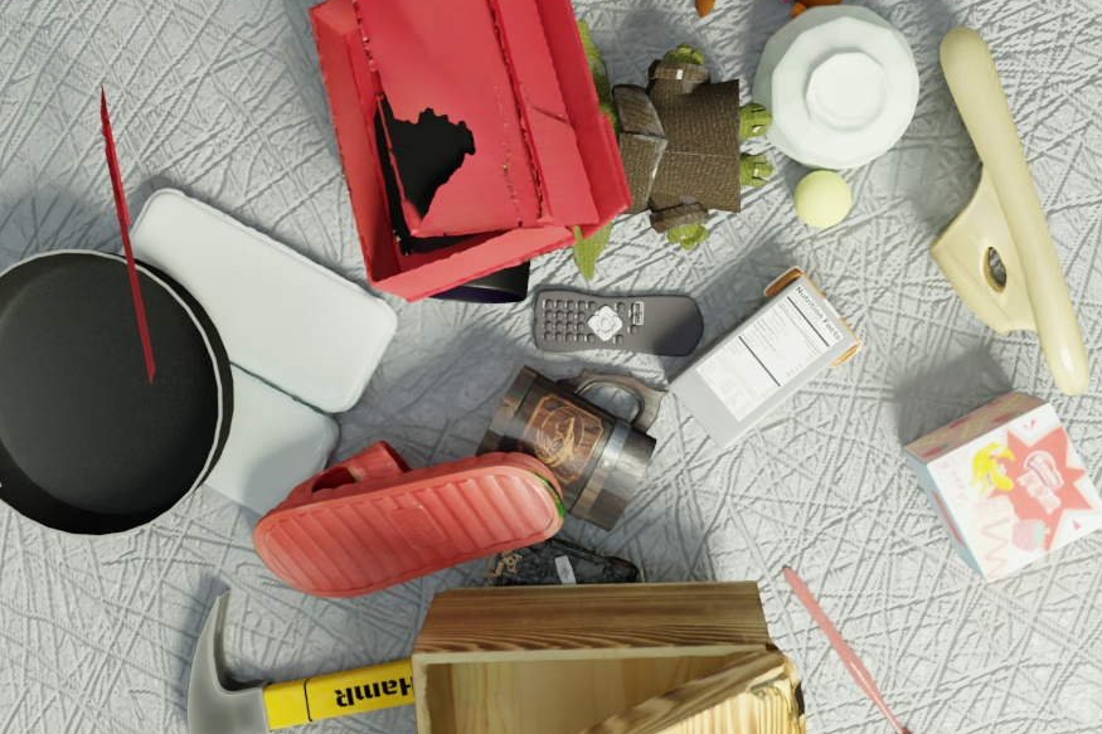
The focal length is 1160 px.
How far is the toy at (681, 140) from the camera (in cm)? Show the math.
Edges: (584, 21), (584, 278)
Physical size ≈ 17.8 cm
Apparent size = 278 − 21 = 257 px
Depth = focal length × physical size / apparent size = 1160 × 17.8 / 257 = 80.3 cm
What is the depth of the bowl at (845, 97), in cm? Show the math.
Edges: (750, 90), (920, 89)
Physical size ≈ 11.6 cm
Apparent size = √((920 − 750)² + (90 − 89)²) = 170 px
Depth = focal length × physical size / apparent size = 1160 × 11.6 / 170 = 79.2 cm
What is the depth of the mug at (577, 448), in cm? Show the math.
Edges: (496, 410), (640, 483)
Physical size ≈ 11.5 cm
Apparent size = √((640 − 496)² + (483 − 410)²) = 161 px
Depth = focal length × physical size / apparent size = 1160 × 11.5 / 161 = 82.9 cm
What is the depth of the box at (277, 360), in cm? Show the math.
Edges: (132, 230), (380, 363)
Physical size ≈ 20.5 cm
Apparent size = √((380 − 132)² + (363 − 230)²) = 281 px
Depth = focal length × physical size / apparent size = 1160 × 20.5 / 281 = 84.6 cm
